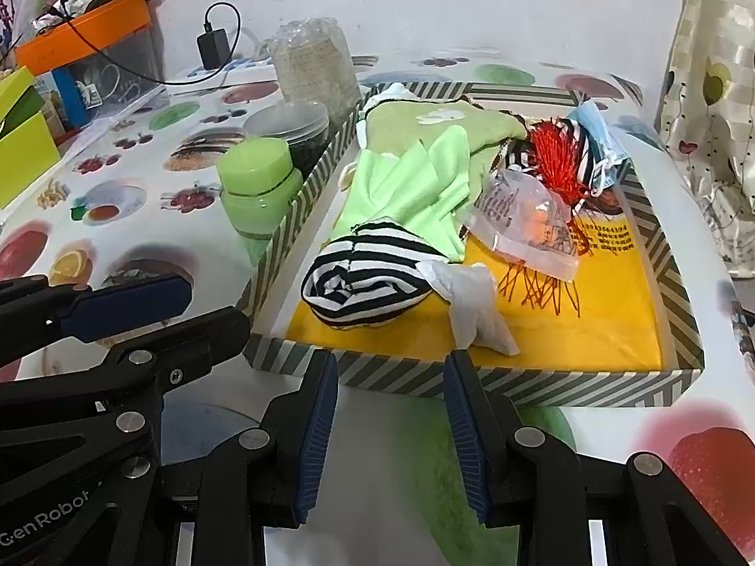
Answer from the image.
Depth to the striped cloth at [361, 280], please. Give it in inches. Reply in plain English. Looks like 7.6 inches.
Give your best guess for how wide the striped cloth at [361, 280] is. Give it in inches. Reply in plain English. About 2.2 inches, judging by the image.
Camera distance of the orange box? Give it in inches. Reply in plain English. I'd estimate 19.7 inches.
